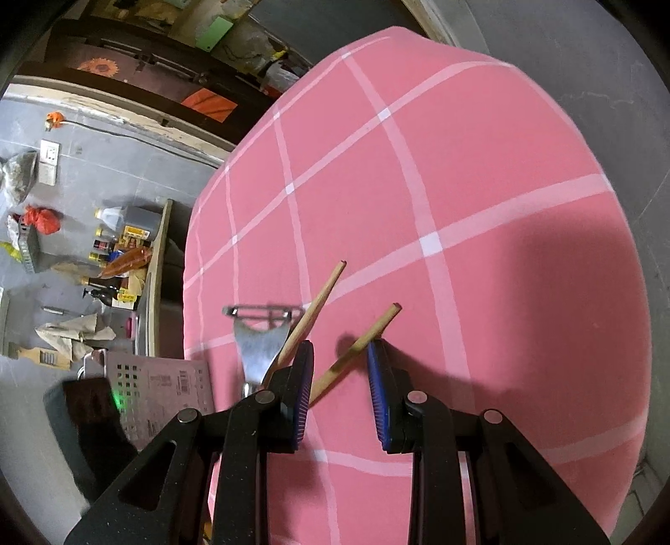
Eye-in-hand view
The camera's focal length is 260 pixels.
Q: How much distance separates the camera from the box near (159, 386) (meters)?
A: 0.21
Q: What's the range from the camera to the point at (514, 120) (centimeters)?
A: 8
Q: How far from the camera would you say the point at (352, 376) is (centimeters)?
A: 13
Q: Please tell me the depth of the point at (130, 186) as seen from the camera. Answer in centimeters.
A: 57
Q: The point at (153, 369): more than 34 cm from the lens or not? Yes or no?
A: No.
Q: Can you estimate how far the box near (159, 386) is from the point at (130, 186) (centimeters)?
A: 72
